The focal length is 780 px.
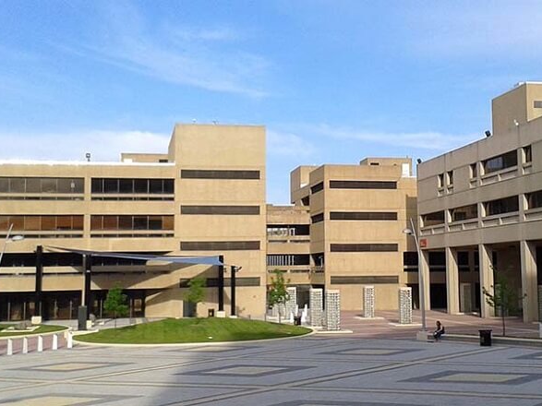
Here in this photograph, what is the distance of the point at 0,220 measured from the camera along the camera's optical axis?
69616 mm

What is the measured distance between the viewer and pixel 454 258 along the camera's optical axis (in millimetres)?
68279

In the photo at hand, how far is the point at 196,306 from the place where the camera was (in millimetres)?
70709

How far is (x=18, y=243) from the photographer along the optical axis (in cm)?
6943

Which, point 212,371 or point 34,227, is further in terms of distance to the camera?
point 34,227

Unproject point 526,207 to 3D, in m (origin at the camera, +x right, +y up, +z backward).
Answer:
(18.56, -0.30, -55.49)

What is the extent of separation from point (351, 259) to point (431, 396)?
186 ft

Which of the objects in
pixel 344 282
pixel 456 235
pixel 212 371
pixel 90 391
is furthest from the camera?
pixel 344 282

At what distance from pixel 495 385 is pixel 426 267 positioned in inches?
2099

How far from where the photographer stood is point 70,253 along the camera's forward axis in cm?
7072

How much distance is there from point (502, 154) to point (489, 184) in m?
2.83

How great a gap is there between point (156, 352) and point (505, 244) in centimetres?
3290

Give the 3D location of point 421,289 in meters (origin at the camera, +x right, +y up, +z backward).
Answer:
(8.72, -5.01, -44.78)

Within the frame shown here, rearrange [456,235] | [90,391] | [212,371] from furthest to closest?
[456,235] → [212,371] → [90,391]

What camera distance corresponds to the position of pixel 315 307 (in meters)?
59.2

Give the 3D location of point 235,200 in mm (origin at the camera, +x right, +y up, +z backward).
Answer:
(-3184, 212, -72120)

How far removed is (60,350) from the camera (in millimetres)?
44048

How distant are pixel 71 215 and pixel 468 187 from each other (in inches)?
1359

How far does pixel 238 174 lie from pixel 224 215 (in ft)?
12.9

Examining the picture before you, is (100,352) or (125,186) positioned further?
(125,186)

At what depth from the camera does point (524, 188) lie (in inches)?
2179

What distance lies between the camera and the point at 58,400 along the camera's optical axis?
24.3 metres

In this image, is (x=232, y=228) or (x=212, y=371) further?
(x=232, y=228)
